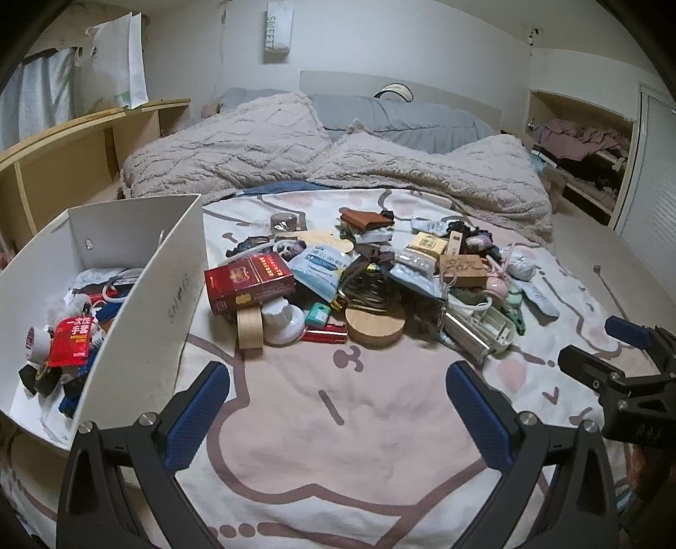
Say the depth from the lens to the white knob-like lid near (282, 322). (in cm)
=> 25.4 cm
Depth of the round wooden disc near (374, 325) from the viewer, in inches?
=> 10.5 in
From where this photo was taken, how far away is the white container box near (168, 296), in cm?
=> 19.8 cm
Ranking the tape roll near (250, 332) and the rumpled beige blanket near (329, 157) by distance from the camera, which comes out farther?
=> the rumpled beige blanket
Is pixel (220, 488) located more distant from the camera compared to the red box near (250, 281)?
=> no
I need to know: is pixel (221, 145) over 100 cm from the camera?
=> no
